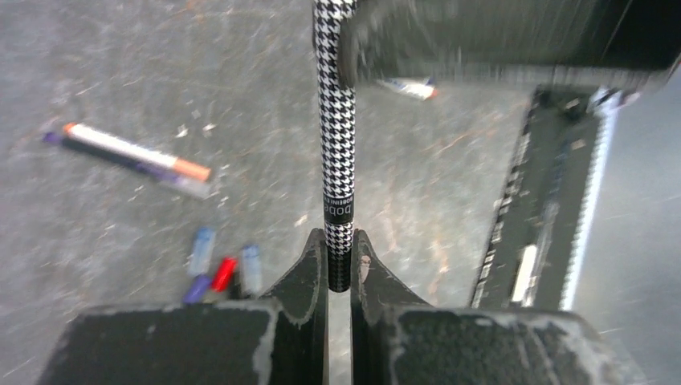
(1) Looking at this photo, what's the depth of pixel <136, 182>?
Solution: Roughly 12.4 inches from the viewpoint.
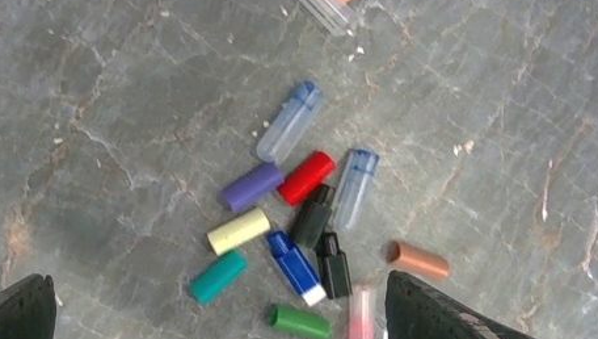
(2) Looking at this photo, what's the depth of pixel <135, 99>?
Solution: Roughly 10.7 inches from the viewpoint.
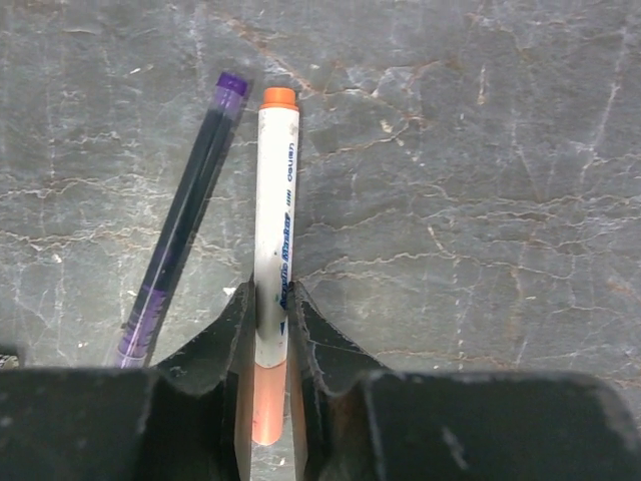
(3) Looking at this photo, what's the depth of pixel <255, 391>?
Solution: Roughly 5.8 inches from the viewpoint.
